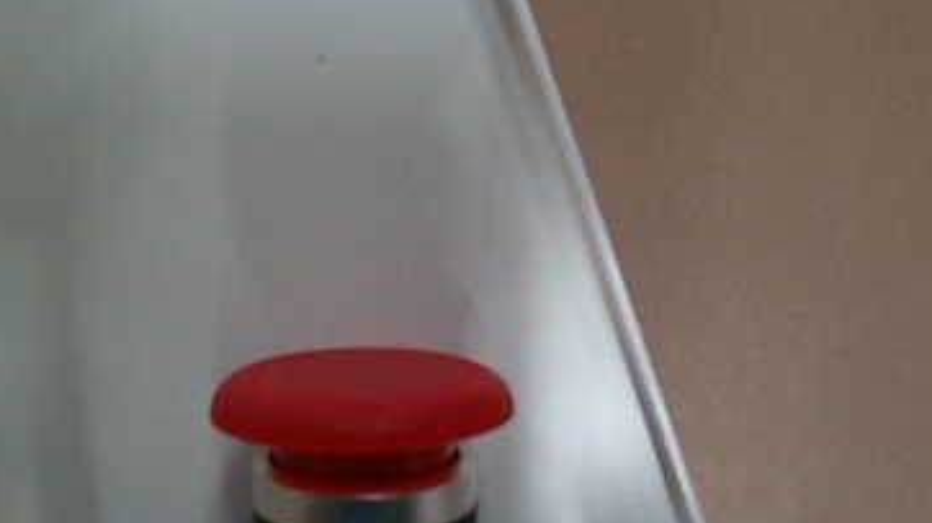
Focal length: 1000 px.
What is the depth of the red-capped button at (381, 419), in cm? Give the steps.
Physical span ≈ 4.0 cm
Endpoints: (214, 419), (505, 419)
Apparent span = 505 - 214 = 291 px
Depth = focal length · physical span / apparent span = 1000 · 4.0 / 291 = 13.7 cm
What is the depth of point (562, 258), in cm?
16.7
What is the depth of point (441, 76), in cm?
16.0
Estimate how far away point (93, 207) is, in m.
0.165
